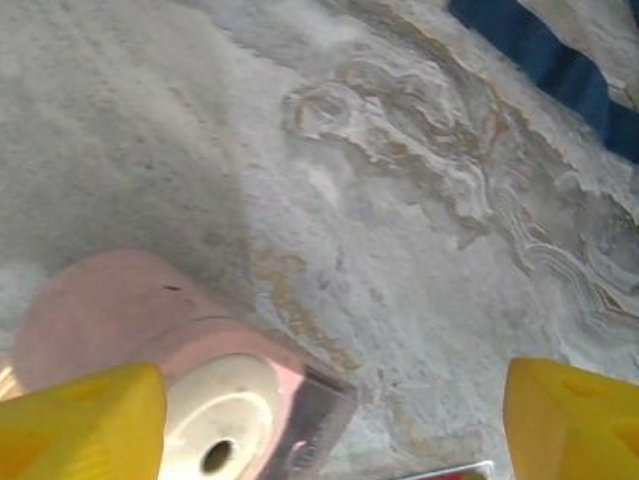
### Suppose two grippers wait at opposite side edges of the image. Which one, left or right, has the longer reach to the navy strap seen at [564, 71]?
left

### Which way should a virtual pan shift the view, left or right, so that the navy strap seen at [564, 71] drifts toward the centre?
right

